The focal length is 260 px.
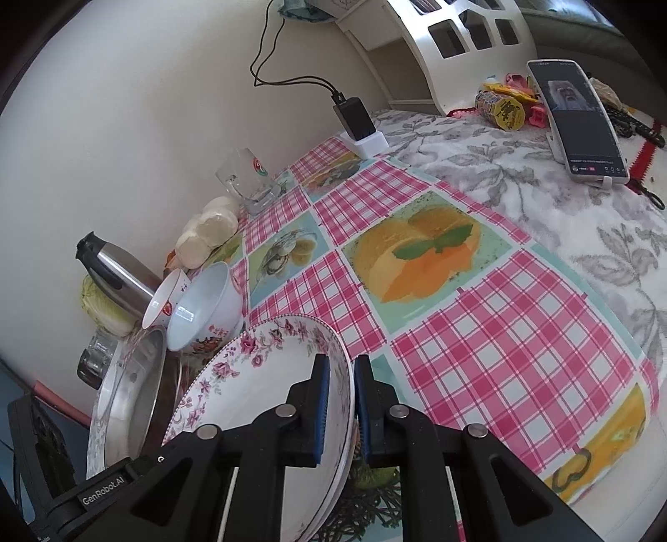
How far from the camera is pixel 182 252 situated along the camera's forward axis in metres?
0.436

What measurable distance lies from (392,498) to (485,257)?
168 mm

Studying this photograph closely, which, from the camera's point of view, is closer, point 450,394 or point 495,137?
point 450,394

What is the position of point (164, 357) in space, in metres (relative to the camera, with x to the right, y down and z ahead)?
(-0.170, 0.062, 0.204)

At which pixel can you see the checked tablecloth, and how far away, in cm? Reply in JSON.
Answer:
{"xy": [500, 355], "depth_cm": 12.2}

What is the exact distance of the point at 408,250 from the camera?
20.7cm

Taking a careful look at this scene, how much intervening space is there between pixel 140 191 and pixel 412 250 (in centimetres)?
69.8

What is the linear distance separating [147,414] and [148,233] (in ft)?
1.812

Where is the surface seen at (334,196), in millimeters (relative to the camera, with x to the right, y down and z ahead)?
(-5, -133, 332)

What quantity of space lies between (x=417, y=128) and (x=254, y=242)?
12.95 inches

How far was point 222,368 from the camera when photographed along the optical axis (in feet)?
0.645

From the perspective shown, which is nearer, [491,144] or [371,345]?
[371,345]

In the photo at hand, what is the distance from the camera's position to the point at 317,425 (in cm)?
7.4

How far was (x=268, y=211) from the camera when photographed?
1.388ft

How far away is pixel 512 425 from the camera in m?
0.096

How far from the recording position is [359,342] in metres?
0.181

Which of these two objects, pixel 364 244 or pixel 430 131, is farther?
pixel 430 131

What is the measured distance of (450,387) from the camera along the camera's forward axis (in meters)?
0.129
